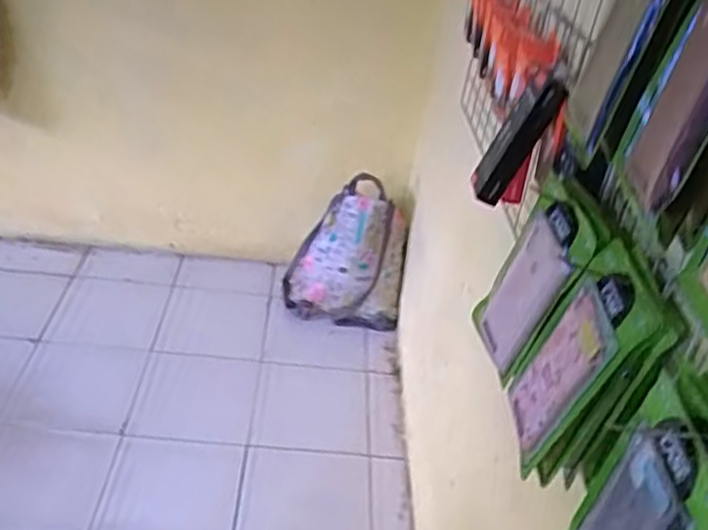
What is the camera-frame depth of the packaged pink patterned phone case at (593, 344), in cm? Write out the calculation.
Edges: (649, 290), (520, 472)
True size across the line of sight: about 19.7 cm
Size in pixels = sqrt((649 - 520)^2 + (472 - 290)^2) = 223 px
Focal length: about 720 px
Depth = focal length * true size / size in pixels = 720 * 19.7 / 223 = 63.6 cm
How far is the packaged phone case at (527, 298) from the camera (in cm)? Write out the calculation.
Edges: (578, 207), (489, 355)
True size across the line of sight: about 17.5 cm
Size in pixels = sqrt((578 - 489)^2 + (355 - 207)^2) = 173 px
Depth = focal length * true size / size in pixels = 720 * 17.5 / 173 = 72.8 cm
